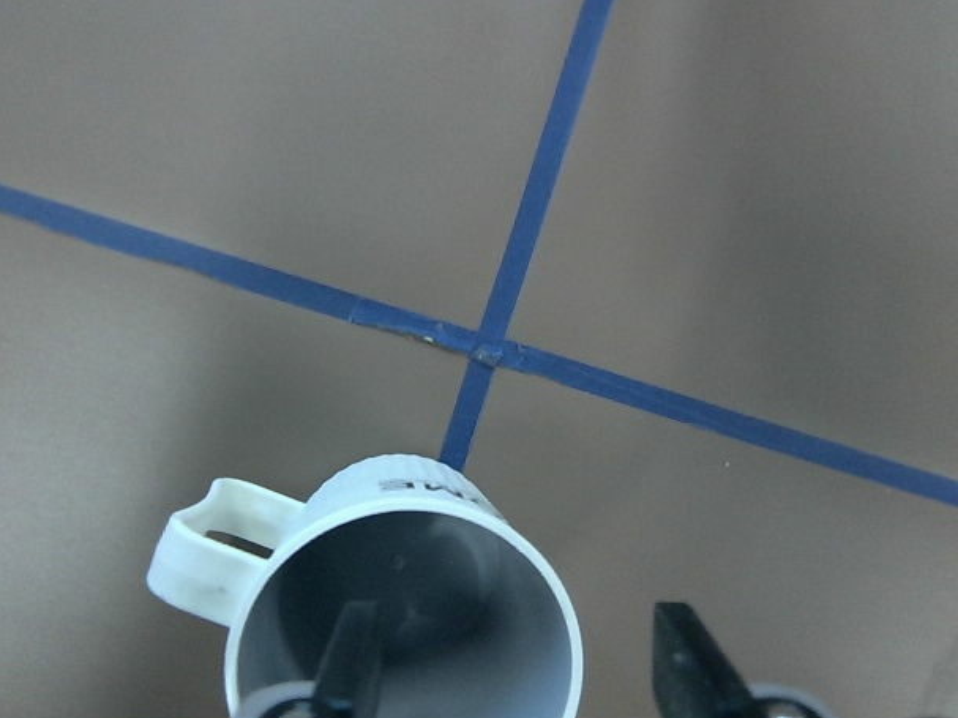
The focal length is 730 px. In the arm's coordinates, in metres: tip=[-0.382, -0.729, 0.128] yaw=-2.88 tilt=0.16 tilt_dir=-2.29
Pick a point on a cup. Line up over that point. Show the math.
Cup: at (398, 534)
Where the gripper would land: (452, 528)
Gap right in the picture ~ -0.020 m
Gap up in the picture ~ -0.002 m
Picture right, in the arm's axes = (cos(yaw), sin(yaw)) = (cos(-2.88), sin(-2.88)) = (-0.966, -0.259)
Picture up, in the arm's axes = (-sin(yaw), cos(yaw)) = (0.259, -0.966)
Move = gap right * picture right + gap up * picture up = -0.020 * (-0.966, -0.259) + (-0.002) * (0.259, -0.966) = (0.019, 0.007) m
Goal = tip + move = (-0.382, -0.729) + (0.019, 0.007) = (-0.363, -0.722) m
Distance to move = sqrt(0.019**2 + 0.007**2) = 0.02025 m
Lined up to begin with (within 0.02 m)? 0.02025 >= 0.02, so no
